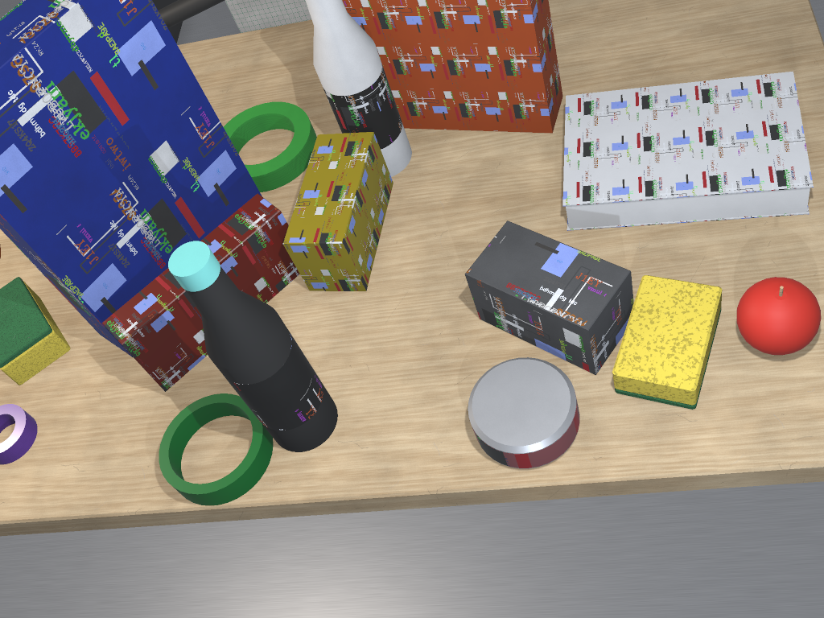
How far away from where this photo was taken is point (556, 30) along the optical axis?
100.5 cm

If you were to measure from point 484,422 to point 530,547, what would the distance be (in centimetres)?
83.4

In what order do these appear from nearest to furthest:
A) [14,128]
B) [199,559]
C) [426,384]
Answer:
[14,128] < [426,384] < [199,559]

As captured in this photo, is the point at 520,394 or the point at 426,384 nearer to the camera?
the point at 520,394

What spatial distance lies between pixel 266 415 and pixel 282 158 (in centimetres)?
33.6

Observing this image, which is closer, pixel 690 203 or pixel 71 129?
pixel 71 129

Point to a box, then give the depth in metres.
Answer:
(552,295), 0.724 metres

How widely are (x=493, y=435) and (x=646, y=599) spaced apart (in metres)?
0.821

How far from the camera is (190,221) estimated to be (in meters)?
0.873

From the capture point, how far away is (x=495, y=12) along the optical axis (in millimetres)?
813

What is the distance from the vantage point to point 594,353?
0.728m

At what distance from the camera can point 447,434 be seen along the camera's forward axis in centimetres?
75.5

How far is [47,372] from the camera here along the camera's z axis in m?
0.901

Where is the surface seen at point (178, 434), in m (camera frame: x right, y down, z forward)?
(-0.203, 0.109, 0.799)

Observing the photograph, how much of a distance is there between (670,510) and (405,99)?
2.803 ft

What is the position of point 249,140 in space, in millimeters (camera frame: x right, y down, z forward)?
(-181, -188, 1027)

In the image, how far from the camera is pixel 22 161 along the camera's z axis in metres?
0.713

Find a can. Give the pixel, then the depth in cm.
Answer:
[524,413], 70.9 cm

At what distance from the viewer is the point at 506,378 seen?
2.395 feet
